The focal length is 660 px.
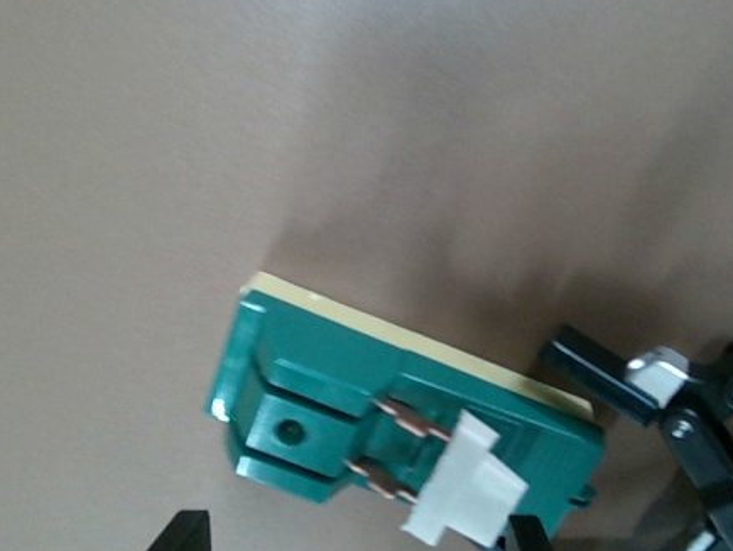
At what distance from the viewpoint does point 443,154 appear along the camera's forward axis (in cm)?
19.7

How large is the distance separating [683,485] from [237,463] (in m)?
0.153

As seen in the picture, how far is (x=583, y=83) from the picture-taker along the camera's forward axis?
0.606 ft

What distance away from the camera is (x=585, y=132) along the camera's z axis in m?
0.189

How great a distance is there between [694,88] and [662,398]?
0.087 m

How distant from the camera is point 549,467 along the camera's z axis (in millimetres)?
192

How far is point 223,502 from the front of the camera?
249mm

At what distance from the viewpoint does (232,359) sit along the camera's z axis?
201mm

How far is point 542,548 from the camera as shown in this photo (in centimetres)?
13.0

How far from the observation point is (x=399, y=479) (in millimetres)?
192

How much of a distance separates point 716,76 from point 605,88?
31 millimetres

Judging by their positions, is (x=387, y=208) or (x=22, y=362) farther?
(x=22, y=362)

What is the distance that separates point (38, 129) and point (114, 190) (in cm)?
2.9

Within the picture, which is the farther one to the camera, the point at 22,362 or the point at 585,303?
the point at 22,362

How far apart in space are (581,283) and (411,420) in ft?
0.229

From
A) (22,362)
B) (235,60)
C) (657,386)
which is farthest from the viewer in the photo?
(22,362)

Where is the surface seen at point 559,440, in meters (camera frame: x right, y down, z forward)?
(0.057, 0.049, 0.189)

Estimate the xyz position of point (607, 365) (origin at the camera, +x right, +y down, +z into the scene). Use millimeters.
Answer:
(70, 26, 184)

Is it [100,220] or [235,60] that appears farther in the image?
[100,220]

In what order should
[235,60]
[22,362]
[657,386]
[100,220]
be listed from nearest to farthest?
[657,386]
[235,60]
[100,220]
[22,362]

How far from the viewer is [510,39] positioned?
184 millimetres

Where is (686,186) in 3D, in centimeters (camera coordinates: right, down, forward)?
(9.5, -2.6, 18.9)

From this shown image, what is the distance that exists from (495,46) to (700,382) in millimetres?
109
